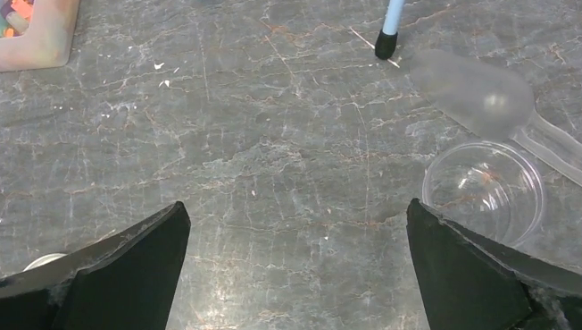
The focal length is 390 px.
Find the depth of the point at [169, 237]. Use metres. roughly 0.128 m
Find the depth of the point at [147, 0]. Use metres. roughly 0.454 m
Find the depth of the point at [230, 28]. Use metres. roughly 0.423 m
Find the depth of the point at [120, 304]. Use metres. roughly 0.094 m
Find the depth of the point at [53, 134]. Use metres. roughly 0.420 m
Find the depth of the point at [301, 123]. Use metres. roughly 0.374 m
